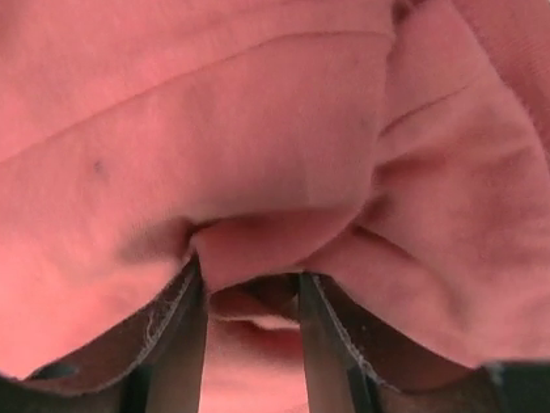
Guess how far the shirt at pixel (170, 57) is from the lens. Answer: roughly 12.4cm
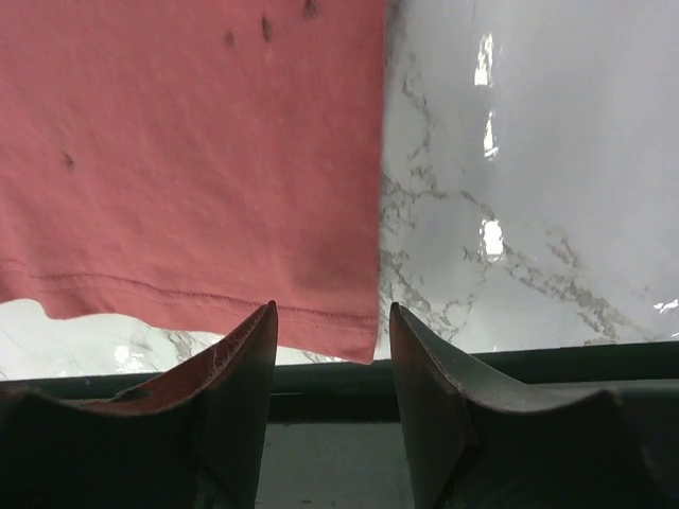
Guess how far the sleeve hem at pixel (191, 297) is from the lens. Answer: roughly 17.7cm
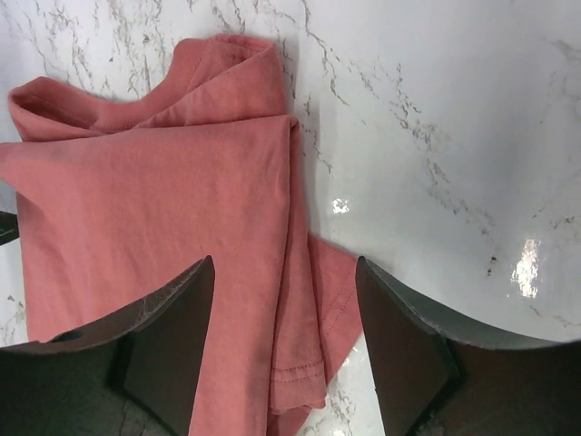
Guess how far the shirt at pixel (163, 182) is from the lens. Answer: roughly 19.7cm
